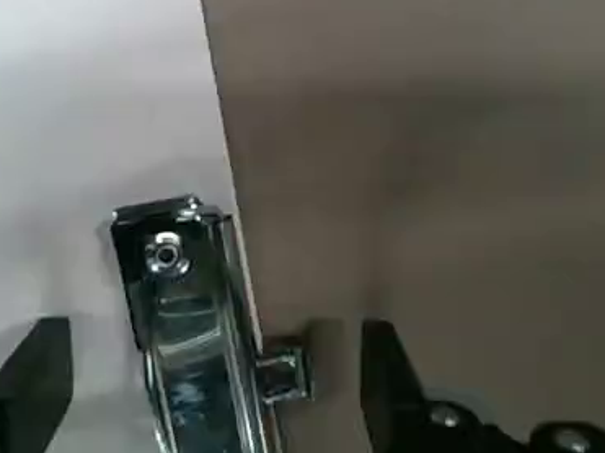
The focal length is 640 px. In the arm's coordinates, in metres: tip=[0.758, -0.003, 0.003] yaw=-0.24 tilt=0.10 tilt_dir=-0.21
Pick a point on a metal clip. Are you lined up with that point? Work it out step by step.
Metal clip: pixel (201, 354)
Spot straight below the gripper: (218, 341)
Gap right in the image ≈ -0.004 m
Gap up in the image ≈ 0.001 m
Image right, in the arm's axes = (cos(yaw), sin(yaw)) = (cos(-0.24), sin(-0.24)) = (0.971, -0.238)
Image up, in the arm's axes = (-sin(yaw), cos(yaw)) = (0.238, 0.971)
Move = gap right × image right + gap up × image up = -0.004 × (0.971, -0.238) + 0.001 × (0.238, 0.971) = (-0.004, 0.002) m
Goal = tip + move = (0.758, -0.003) + (-0.004, 0.002) = (0.754, -0.001) m
Length of the move = √((-0.004)² + 0.002²) = 0.004 m
Lined up (within 0.02 m)? 0.004 < 0.02, so yes
